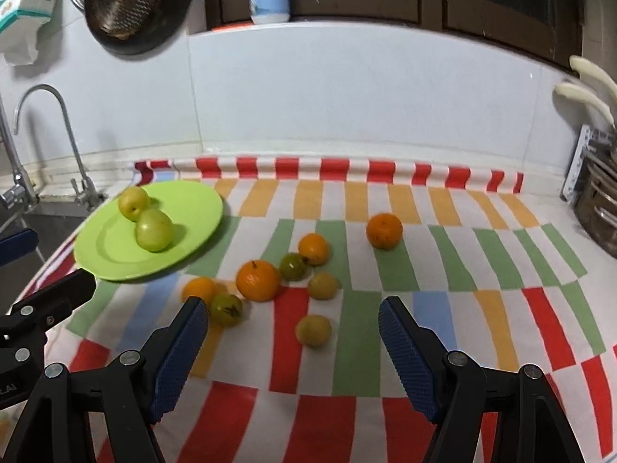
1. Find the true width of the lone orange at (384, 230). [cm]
4.2 centimetres.
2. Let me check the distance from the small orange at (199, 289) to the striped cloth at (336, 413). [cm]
15.5 centimetres.
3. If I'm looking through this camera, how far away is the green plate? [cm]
36.5 centimetres.
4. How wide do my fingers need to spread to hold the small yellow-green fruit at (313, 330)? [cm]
2.9 centimetres.
